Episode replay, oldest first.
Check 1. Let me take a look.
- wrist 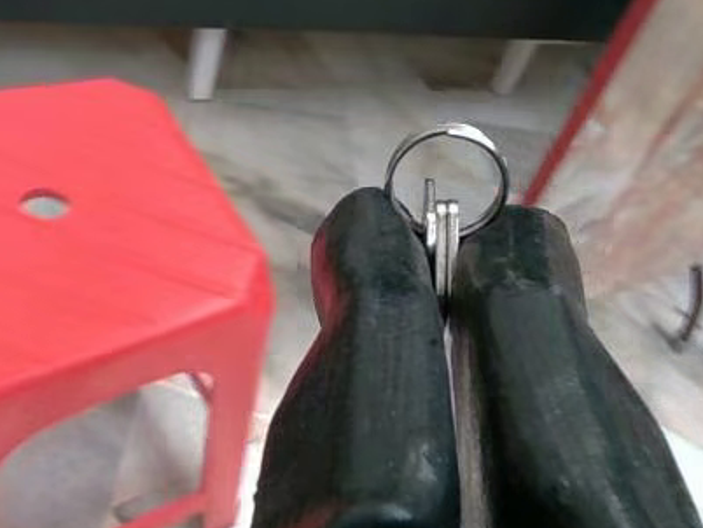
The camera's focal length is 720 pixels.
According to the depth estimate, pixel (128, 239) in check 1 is 53.7 cm from the camera.
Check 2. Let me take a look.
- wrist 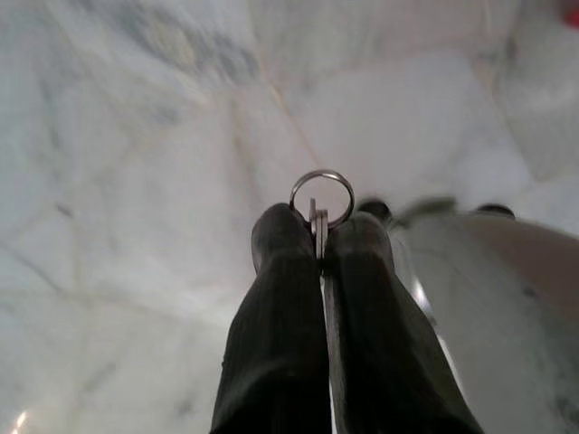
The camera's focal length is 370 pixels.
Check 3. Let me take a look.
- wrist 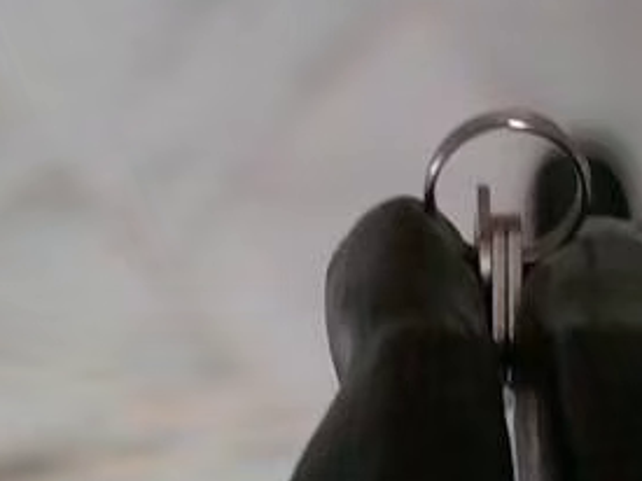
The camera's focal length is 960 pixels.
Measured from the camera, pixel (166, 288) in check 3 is 69.7 cm away.
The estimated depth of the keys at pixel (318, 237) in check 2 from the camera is 9.1 cm.
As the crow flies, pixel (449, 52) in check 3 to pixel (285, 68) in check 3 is 11.2 cm.
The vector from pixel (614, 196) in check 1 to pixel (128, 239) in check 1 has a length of 51.4 cm.
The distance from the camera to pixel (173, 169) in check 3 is 68.0 cm.
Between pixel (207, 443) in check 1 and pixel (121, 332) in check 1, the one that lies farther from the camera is pixel (207, 443) in check 1.
